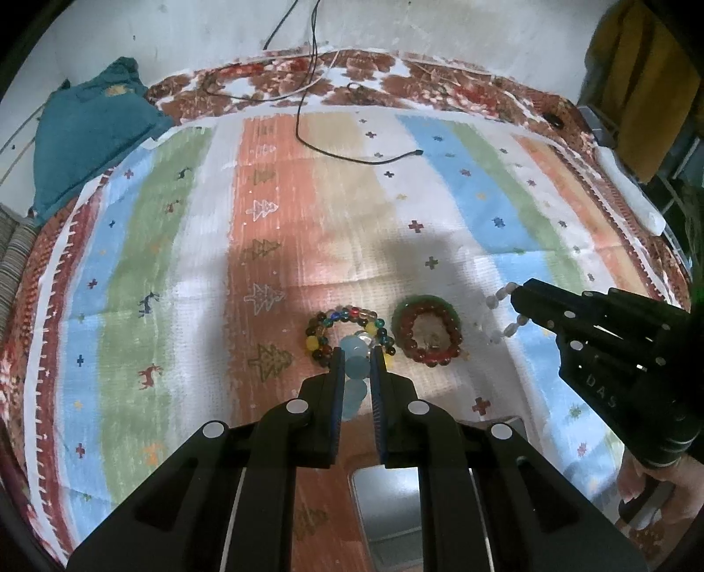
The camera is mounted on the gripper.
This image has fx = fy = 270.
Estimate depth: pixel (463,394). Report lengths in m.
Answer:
About 0.240m
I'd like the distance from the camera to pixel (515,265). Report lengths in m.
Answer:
About 0.320m
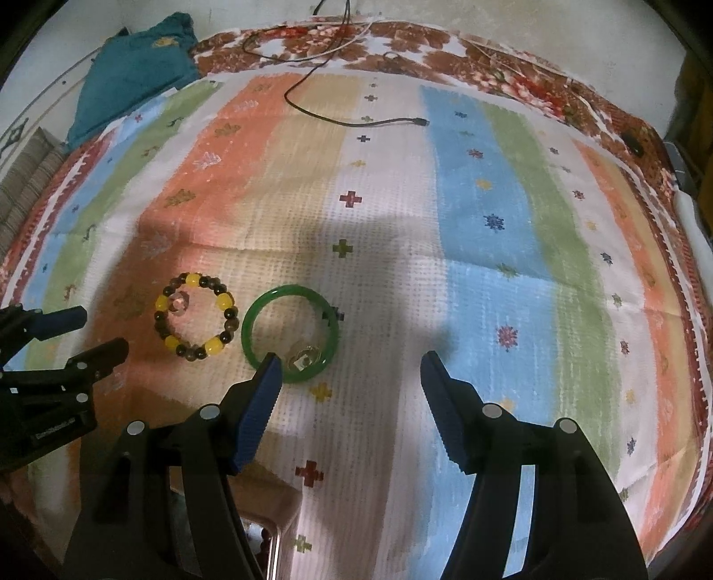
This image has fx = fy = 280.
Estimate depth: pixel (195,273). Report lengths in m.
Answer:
About 0.210m
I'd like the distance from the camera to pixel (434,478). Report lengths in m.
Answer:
About 0.147m
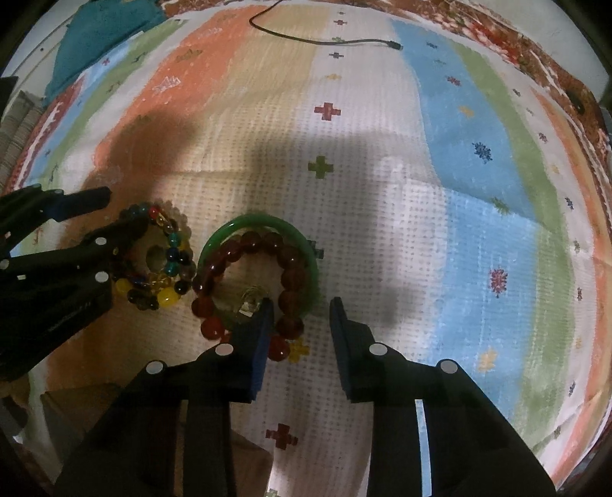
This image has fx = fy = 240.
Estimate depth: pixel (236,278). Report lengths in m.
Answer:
About 0.133m
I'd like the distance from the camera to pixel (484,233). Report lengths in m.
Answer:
About 0.132m
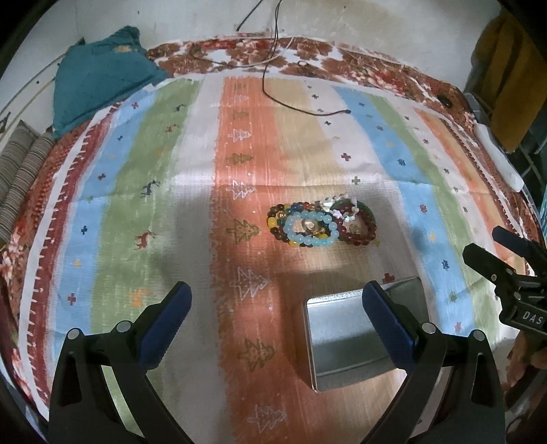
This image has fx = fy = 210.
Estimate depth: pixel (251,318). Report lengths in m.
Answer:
About 0.212m
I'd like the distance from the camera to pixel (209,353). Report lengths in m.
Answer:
About 0.185m
